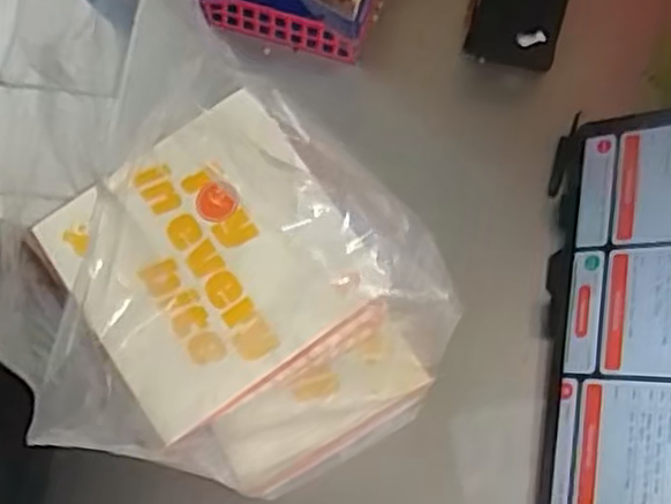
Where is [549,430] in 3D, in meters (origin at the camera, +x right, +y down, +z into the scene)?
(0.125, 0.103, 0.470)

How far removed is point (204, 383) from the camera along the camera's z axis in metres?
0.322

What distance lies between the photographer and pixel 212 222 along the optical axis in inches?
13.17

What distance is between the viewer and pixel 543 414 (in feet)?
1.556

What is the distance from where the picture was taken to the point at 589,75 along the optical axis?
0.577 m

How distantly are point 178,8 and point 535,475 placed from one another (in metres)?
0.415

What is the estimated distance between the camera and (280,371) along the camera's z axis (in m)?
0.326

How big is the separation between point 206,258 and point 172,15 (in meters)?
0.346

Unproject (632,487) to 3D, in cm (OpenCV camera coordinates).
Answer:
(15.7, 12.3, 42.3)

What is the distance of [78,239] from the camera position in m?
0.339

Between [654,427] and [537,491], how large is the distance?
0.248ft

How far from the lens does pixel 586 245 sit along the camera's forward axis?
486 mm

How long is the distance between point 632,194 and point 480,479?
19.0 centimetres

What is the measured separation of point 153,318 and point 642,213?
29.2 cm

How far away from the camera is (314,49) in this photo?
0.541 metres

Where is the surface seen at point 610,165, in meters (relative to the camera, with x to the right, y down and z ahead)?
(0.173, -0.055, 0.497)

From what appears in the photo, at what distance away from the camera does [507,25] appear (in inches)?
19.94
